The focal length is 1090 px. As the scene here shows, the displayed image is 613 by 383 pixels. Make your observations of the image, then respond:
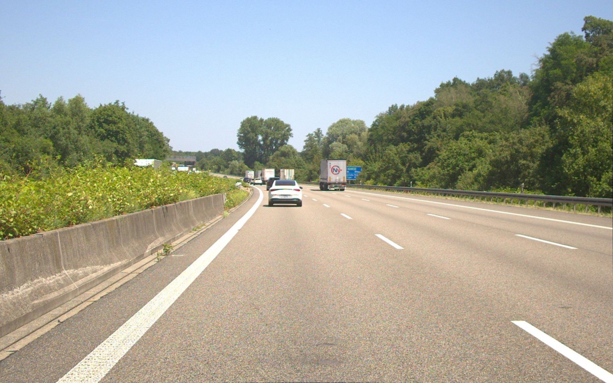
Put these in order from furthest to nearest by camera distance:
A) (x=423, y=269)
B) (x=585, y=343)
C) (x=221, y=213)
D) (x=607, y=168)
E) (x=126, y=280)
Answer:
(x=607, y=168) > (x=221, y=213) > (x=423, y=269) > (x=126, y=280) > (x=585, y=343)

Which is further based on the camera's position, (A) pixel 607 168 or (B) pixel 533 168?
(B) pixel 533 168

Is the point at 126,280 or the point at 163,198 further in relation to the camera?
the point at 163,198

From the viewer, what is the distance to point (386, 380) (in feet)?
27.4

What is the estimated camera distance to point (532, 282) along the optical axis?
52.7 feet

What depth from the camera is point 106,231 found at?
1677cm

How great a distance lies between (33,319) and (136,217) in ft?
28.6

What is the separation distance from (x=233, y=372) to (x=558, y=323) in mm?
4399

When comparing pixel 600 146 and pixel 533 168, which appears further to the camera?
pixel 533 168

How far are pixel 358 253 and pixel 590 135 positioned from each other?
1794 inches

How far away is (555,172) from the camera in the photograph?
6890 centimetres

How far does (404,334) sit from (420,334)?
167 millimetres

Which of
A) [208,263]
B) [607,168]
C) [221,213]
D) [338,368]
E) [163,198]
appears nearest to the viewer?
[338,368]

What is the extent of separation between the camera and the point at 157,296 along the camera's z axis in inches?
555

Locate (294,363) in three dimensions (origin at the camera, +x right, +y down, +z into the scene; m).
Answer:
(-0.08, 1.44, 9.02)

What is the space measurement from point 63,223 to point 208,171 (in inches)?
1039

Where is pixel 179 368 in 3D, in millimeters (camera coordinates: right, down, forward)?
(-1009, 1447, 8818)

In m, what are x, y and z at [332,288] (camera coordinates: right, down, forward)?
(0.40, 1.40, 15.30)

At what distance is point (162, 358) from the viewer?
9.27m

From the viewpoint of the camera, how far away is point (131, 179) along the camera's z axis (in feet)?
75.1

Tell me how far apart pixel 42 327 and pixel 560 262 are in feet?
37.3

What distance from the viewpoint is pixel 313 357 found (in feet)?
30.8

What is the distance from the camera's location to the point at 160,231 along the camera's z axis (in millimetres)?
23039
